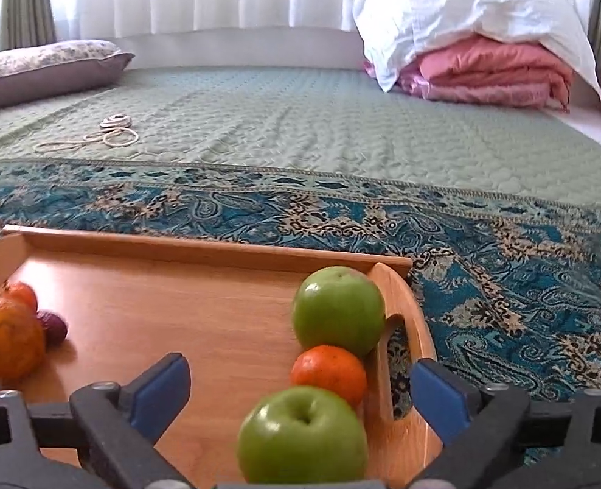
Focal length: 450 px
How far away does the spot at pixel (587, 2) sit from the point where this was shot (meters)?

1.247 meters

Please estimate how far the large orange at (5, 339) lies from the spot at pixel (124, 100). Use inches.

38.0 inches

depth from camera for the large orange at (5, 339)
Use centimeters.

22.0 centimeters

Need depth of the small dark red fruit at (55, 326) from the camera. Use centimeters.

26.7 centimeters

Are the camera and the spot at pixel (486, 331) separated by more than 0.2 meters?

yes

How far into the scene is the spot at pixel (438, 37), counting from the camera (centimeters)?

111.7 centimeters

